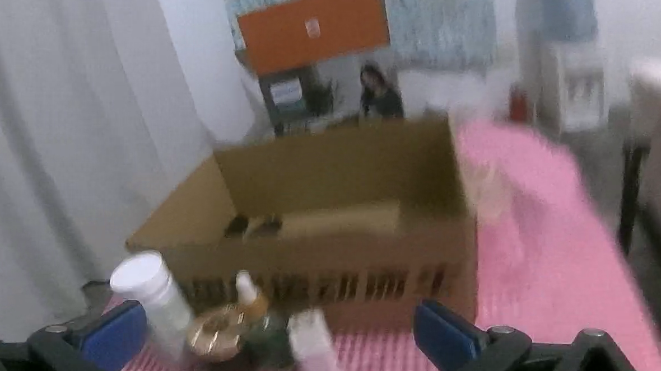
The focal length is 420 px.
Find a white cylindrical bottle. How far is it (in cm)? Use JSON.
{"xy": [143, 278], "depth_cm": 32.1}
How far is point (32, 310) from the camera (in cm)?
113.2
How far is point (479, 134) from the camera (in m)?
0.591
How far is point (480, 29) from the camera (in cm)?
157.1
